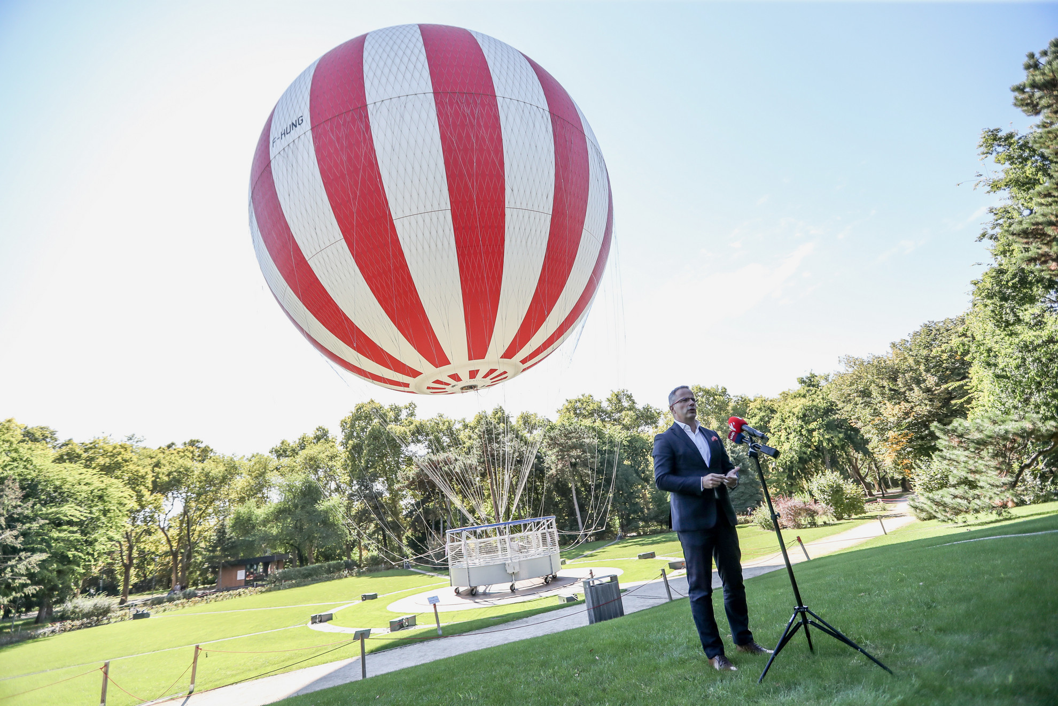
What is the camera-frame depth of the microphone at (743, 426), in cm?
350.6
